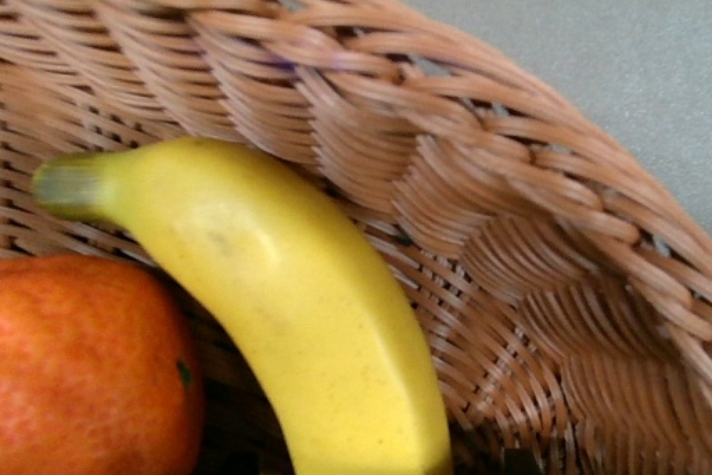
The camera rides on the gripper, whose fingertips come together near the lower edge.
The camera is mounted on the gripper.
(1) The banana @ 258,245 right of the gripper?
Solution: no
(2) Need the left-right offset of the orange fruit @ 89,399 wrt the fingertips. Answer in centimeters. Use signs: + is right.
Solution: -5.3
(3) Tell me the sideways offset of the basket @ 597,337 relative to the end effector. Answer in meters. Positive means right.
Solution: 0.050
